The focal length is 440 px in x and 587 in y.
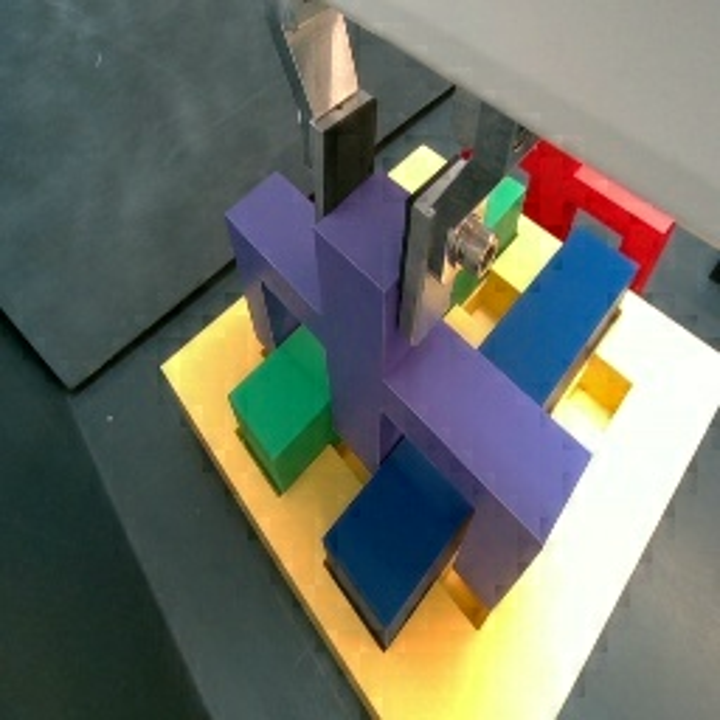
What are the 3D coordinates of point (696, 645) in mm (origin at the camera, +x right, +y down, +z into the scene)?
(177, 109, 224)

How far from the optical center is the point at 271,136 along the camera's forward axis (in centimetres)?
37.3

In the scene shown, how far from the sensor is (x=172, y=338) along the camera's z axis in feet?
1.107

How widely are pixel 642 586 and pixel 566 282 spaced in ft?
0.432

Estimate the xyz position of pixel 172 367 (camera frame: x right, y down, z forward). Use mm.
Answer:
(-104, 2, 257)

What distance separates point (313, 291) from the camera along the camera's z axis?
0.171 metres

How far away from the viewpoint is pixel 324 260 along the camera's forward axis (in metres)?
0.143

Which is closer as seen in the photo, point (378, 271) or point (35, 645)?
point (378, 271)

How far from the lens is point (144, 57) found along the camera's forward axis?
326 millimetres

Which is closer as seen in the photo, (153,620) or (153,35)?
(153,620)

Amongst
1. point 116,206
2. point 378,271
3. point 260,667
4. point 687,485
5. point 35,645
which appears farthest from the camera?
point 116,206

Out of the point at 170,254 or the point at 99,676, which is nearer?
the point at 99,676

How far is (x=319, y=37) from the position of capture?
0.388ft

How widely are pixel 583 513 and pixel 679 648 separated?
84 millimetres

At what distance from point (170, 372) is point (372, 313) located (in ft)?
0.539

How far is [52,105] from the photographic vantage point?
0.986 ft

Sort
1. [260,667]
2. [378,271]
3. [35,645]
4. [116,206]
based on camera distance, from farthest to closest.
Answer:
[116,206], [260,667], [35,645], [378,271]

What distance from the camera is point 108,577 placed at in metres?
0.228

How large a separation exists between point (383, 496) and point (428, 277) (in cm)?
8.6

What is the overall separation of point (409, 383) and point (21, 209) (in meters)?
0.294

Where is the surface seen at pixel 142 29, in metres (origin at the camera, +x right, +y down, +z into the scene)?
(-0.156, -0.186, 0.324)

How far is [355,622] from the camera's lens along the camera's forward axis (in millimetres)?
189

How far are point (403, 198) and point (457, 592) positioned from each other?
0.150m
